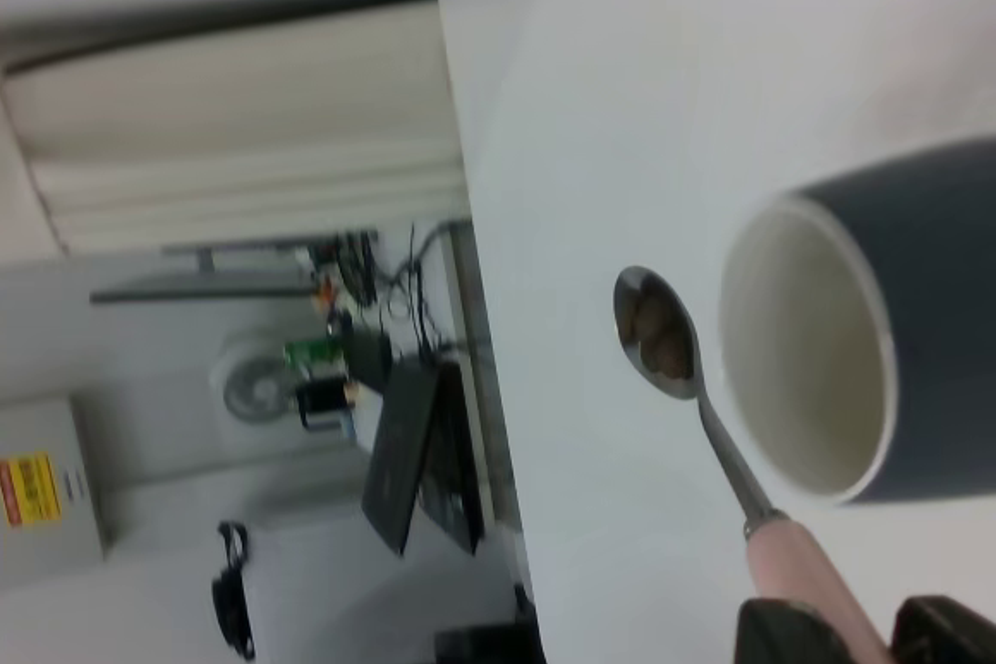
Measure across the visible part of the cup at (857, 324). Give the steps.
Real size: about 7.7 cm
Opposite edges: (857, 172), (857, 500)
Size in the image = 500 - 172 = 328 px
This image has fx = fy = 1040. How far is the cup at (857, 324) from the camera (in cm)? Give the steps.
Depth = focal length * real size / size in the image = 1040 * 7.7 / 328 = 24.4 cm
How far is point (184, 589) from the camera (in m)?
3.017
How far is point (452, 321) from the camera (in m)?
1.326
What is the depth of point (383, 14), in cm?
82.0
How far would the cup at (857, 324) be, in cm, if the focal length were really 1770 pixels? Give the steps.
Depth = focal length * real size / size in the image = 1770 * 7.7 / 328 = 41.6 cm
